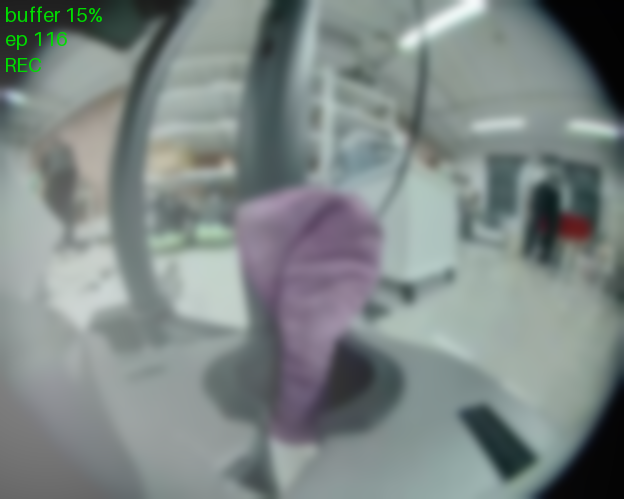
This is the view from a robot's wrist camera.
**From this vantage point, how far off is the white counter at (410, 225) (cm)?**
36.5 cm.

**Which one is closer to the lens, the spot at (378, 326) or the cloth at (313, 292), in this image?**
The cloth at (313, 292).

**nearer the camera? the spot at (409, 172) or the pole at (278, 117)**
The pole at (278, 117).

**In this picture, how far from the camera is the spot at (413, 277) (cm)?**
37.6 cm.

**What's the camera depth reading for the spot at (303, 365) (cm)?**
7.0 cm.

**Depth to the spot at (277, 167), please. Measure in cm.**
8.9 cm.

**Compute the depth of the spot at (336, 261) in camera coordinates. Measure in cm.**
8.7 cm.

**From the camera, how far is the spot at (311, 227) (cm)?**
9.1 cm.

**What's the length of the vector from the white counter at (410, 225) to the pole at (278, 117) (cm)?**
42.2 cm.

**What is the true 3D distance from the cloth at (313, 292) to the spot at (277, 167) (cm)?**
8.3 cm.

